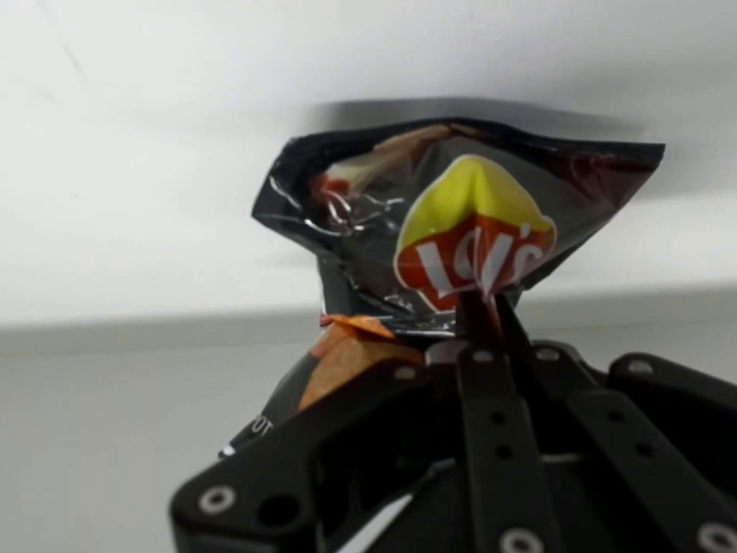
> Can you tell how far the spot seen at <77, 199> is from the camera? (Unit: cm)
22.2
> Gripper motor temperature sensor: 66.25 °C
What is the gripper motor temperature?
The gripper motor temperature is 66.25 °C.
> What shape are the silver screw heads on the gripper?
Round
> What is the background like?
A plain whitish-grey surface
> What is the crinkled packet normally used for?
It is normally used to hold snack food and keep it fresh.
